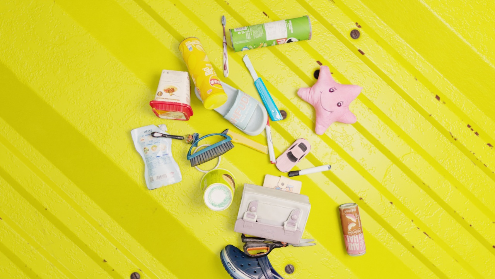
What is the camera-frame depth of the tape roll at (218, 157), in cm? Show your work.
Opposite edges: (206, 143), (206, 173)
Actual size parallel to the image plane: about 8.9 cm
Size in pixels = 173 - 143 = 30 px
Focal length: about 350 px
Depth = focal length * actual size / size in pixels = 350 * 8.9 / 30 = 103.8 cm
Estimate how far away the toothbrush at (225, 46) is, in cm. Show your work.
Opposite edges: (224, 16), (226, 77)
Actual size parallel to the image plane: about 18.5 cm
Size in pixels = sqrt((226 - 224)^2 + (77 - 16)^2) = 61 px
Depth = focal length * actual size / size in pixels = 350 * 18.5 / 61 = 106.1 cm
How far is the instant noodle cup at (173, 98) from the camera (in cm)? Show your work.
Opposite edges: (171, 70), (171, 119)
Actual size parallel to the image plane: about 14.3 cm
Size in pixels = 119 - 70 = 49 px
Depth = focal length * actual size / size in pixels = 350 * 14.3 / 49 = 102.1 cm
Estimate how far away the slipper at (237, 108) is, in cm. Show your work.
Opposite edges: (221, 84), (267, 115)
Actual size parallel to the image plane: about 16.5 cm
Size in pixels = sqrt((267 - 221)^2 + (115 - 84)^2) = 55 px
Depth = focal length * actual size / size in pixels = 350 * 16.5 / 55 = 105.0 cm
